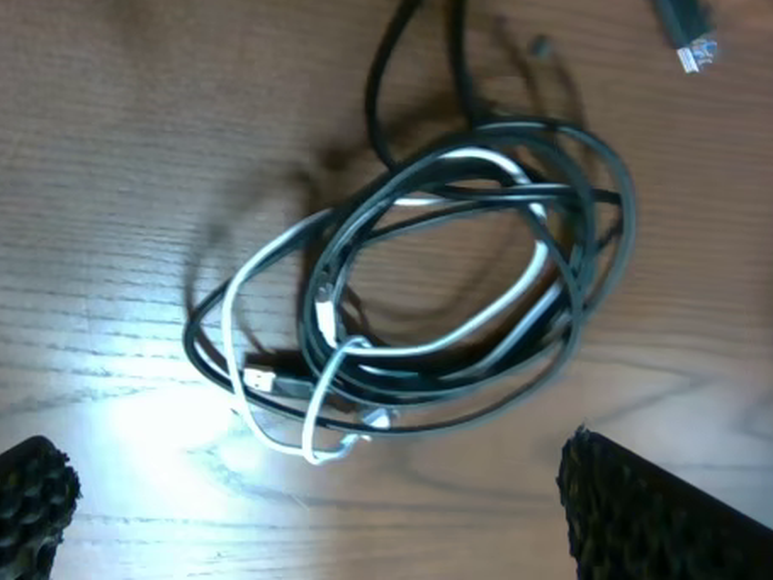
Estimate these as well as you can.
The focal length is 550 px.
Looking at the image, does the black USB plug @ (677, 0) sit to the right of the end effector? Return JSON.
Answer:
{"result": true}
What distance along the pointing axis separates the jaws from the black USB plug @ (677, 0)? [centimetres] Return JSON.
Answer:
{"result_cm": 17.9}
